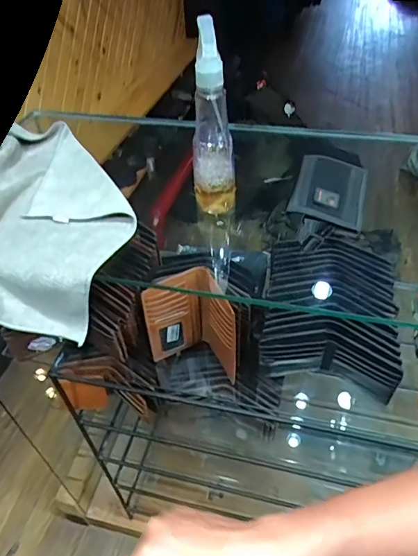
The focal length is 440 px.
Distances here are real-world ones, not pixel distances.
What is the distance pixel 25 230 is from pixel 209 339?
1.162 feet

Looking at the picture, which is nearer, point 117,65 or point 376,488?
point 376,488

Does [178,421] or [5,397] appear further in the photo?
[5,397]

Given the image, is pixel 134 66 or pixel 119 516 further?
pixel 134 66

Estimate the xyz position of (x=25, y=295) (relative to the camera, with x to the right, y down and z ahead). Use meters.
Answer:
(-0.228, 0.022, 0.542)

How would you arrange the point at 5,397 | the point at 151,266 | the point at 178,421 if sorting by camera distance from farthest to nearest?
the point at 5,397 > the point at 178,421 > the point at 151,266

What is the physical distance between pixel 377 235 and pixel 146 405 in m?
1.614

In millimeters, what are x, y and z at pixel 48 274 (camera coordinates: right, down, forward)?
(-187, -4, 508)

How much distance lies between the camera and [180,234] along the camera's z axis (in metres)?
2.018

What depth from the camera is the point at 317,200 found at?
1.720ft

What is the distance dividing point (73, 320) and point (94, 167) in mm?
232

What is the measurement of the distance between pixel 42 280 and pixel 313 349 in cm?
41.3

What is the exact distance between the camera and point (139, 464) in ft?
3.372

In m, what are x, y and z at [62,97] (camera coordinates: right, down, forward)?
(-0.583, -0.722, 1.742)

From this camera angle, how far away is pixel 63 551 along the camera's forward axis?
4.339ft

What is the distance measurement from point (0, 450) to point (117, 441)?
30.45 inches

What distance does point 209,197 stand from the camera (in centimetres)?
57.1

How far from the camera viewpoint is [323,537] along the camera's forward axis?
1.122 feet

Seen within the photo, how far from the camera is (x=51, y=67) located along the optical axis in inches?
65.03

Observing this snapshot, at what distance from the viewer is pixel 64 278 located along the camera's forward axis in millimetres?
503

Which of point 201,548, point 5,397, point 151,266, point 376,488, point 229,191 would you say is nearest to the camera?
point 201,548

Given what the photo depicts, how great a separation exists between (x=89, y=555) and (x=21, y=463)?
39.1cm

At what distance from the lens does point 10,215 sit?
0.569 m
